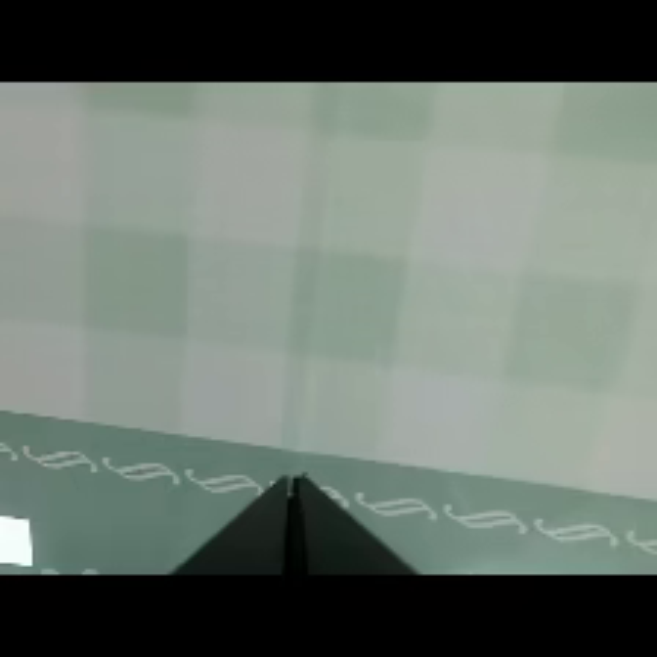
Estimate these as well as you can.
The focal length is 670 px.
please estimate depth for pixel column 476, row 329 Approximately 0.256 metres.
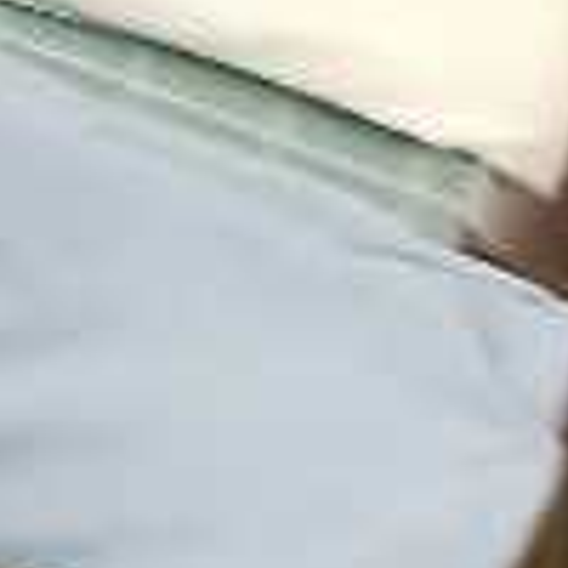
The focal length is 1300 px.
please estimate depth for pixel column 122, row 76 Approximately 0.453 metres.
